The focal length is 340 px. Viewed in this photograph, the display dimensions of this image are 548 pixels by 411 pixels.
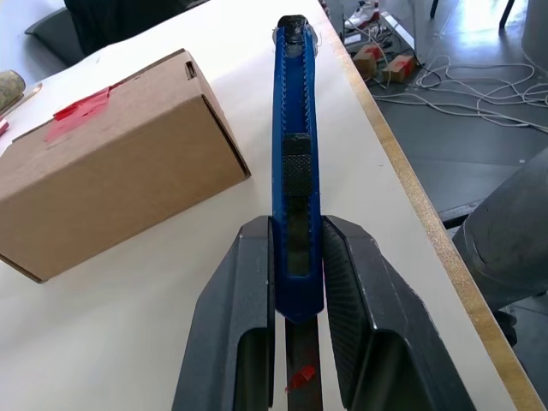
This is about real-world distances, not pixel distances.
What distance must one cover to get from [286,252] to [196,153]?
12.0cm

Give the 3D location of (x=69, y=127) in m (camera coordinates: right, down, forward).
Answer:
(-0.131, -0.052, 0.221)

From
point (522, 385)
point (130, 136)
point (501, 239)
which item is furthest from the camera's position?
point (501, 239)

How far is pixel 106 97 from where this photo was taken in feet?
0.775

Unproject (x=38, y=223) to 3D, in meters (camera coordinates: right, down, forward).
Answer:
(-0.135, 0.010, 0.195)

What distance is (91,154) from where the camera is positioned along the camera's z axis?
0.181 meters

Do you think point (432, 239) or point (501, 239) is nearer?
point (432, 239)

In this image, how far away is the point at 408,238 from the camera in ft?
0.469

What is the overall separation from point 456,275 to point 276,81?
0.319ft

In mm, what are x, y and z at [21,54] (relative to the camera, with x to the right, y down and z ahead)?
(-676, -413, 914)

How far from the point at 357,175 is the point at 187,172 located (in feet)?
0.318

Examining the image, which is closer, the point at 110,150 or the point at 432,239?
the point at 432,239

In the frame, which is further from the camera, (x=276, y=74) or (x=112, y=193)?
(x=112, y=193)

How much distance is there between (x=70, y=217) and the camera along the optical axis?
19.8 cm

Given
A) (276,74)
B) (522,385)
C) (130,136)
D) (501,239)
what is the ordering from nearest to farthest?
(522,385)
(276,74)
(130,136)
(501,239)

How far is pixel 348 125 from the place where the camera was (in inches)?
8.55

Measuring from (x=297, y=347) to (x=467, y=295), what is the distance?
7.0 centimetres

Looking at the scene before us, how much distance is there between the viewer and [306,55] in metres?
0.125

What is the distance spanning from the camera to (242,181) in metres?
0.216

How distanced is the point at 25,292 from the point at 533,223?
37.5 cm

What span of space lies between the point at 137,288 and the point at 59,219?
0.205ft

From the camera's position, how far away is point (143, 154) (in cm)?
18.7

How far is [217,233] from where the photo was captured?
0.193m
